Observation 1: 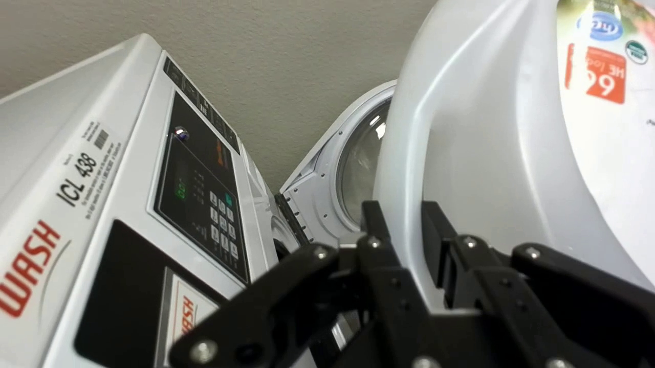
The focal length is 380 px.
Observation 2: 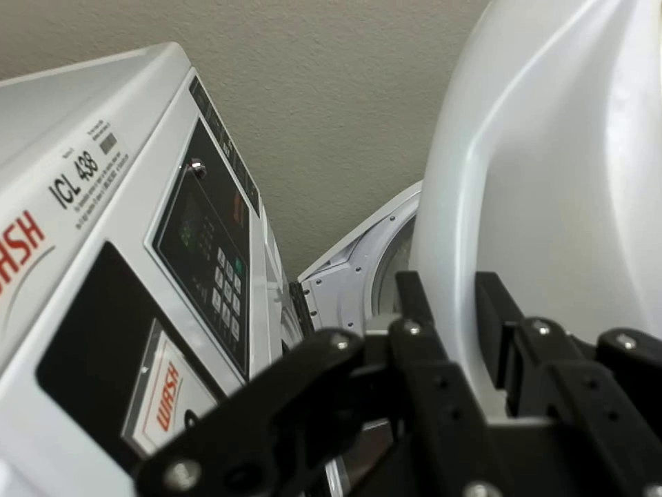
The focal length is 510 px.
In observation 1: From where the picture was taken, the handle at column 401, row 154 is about 16.4 cm away.
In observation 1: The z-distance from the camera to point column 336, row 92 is 87.7 cm.
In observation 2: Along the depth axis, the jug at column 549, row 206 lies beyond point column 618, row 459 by 10.5 cm.
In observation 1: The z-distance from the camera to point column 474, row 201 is 18.1 cm.
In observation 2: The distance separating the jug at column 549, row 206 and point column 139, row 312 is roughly 19.8 cm.
